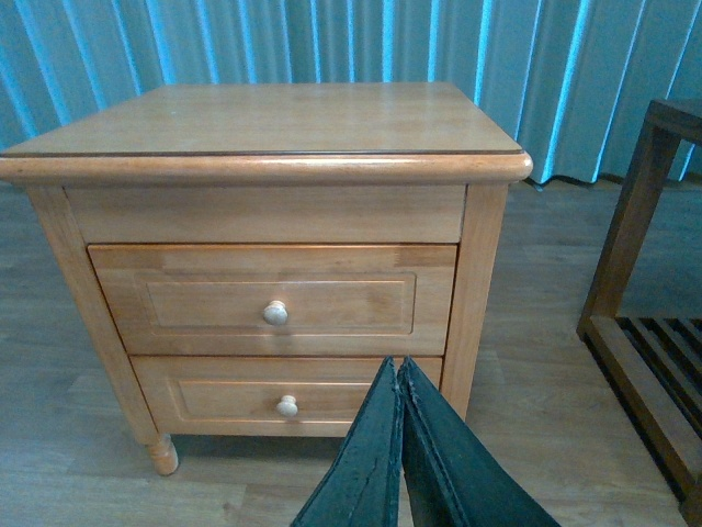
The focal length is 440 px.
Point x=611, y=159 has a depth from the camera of 1.558 m.
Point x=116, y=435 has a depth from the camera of 0.714 m.
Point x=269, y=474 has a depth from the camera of 0.649 m.
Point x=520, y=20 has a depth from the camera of 1.321 m.
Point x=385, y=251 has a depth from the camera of 0.428 m.
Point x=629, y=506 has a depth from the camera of 0.596 m.
